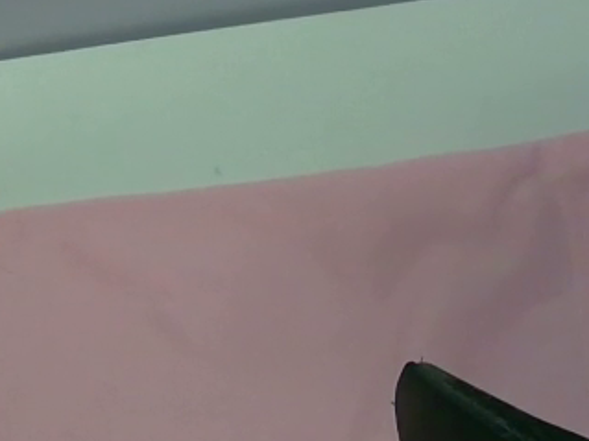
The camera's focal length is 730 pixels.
the surface at (192, 150) to the surface at (224, 47) dist - 2.5 inches
farthest of the surface at (484, 8) and the surface at (573, 327) - the surface at (484, 8)
farthest of the surface at (440, 366) and the surface at (224, 47) - the surface at (224, 47)
the surface at (525, 366) or the surface at (523, 24) in front - the surface at (525, 366)
the surface at (192, 150) range from camera - 15.5 inches
